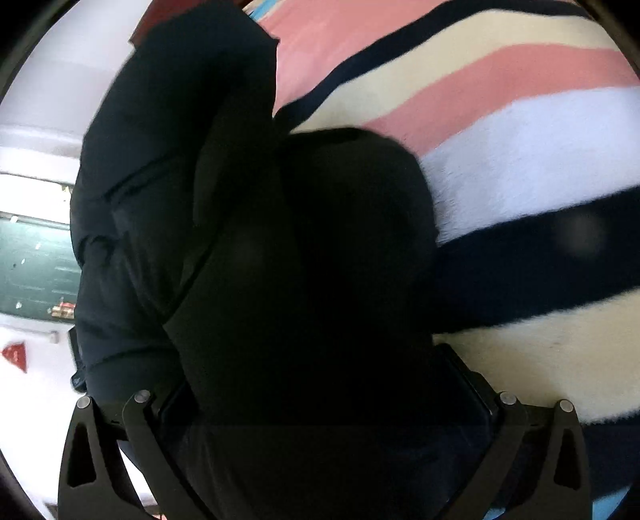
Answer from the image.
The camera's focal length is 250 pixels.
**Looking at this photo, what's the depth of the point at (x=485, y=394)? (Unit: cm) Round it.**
roughly 6cm

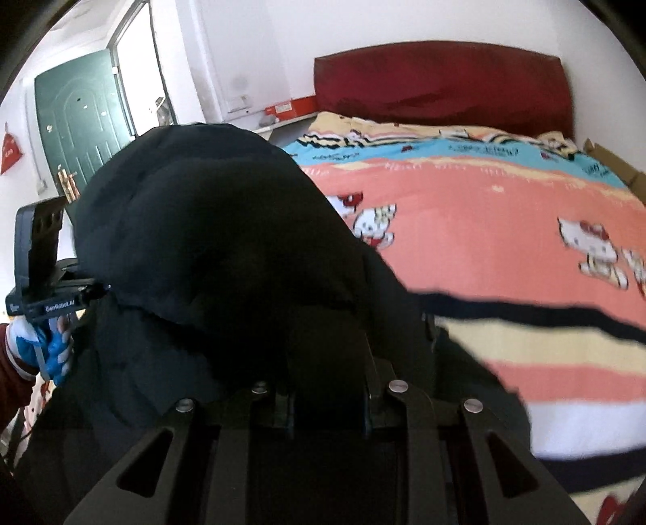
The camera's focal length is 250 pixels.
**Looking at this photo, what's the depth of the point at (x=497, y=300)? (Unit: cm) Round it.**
roughly 24cm

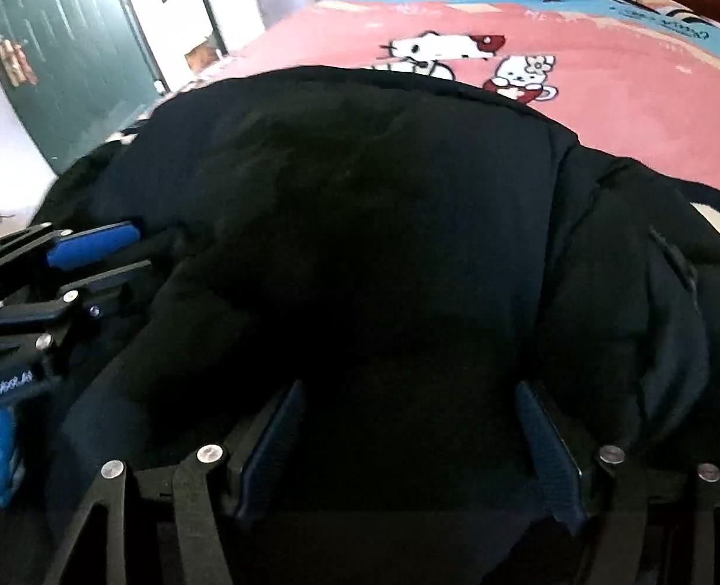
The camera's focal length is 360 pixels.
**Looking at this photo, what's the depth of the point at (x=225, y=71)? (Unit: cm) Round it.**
roughly 53cm

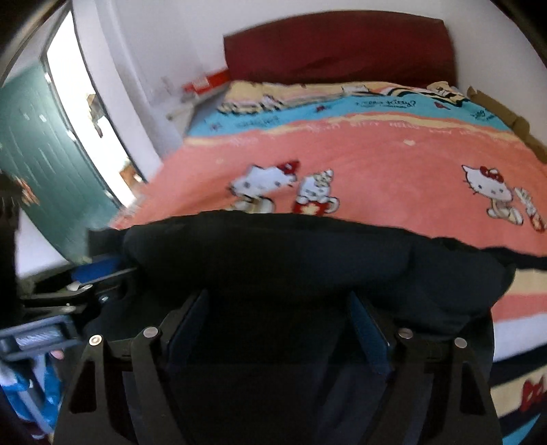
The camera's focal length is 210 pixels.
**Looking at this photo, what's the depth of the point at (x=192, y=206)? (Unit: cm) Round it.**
roughly 44cm

